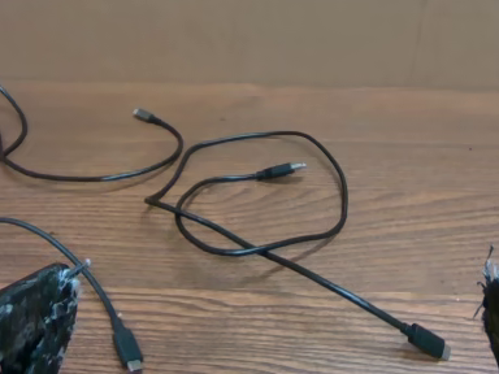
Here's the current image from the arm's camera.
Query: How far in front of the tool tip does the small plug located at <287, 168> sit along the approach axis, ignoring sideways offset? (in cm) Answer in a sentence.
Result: Along where the gripper points, the separation between its tips and the small plug located at <287, 168> is 29.4 cm.
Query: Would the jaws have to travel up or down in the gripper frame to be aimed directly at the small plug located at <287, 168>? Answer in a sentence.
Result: In the gripper frame, the vertical direction toward the small plug located at <287, 168> is down.
